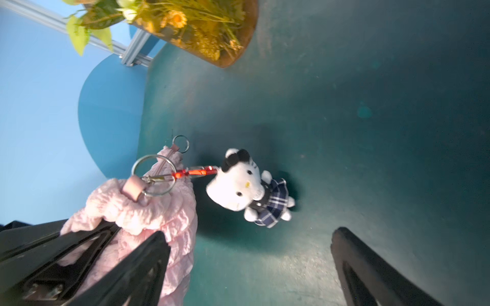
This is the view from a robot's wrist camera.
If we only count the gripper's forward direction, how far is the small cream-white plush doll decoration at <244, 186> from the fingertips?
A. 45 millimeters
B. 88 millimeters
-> B. 88 millimeters
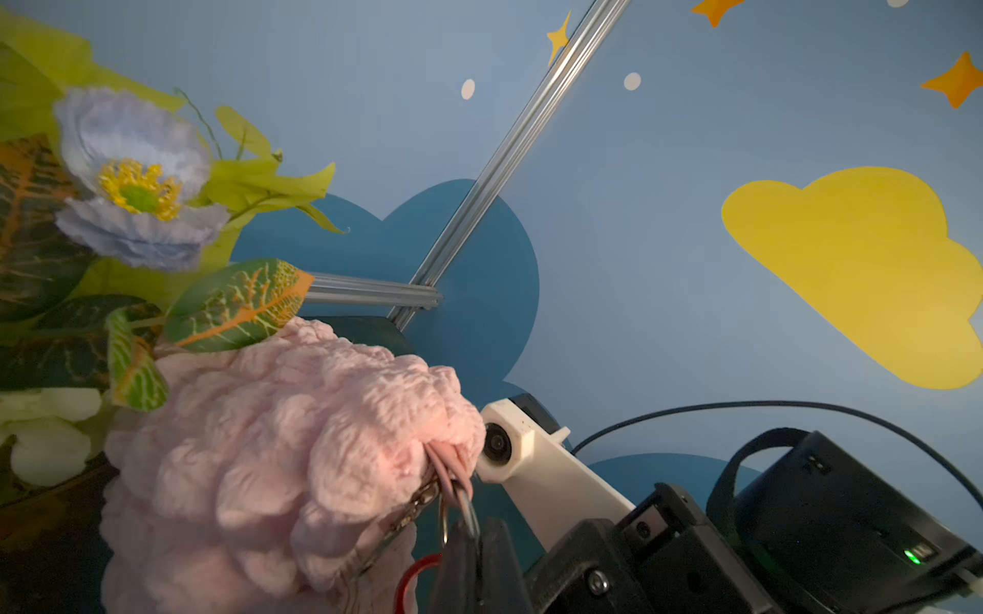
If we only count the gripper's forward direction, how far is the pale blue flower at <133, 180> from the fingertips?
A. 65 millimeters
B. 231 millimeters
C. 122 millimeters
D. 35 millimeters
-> A. 65 millimeters
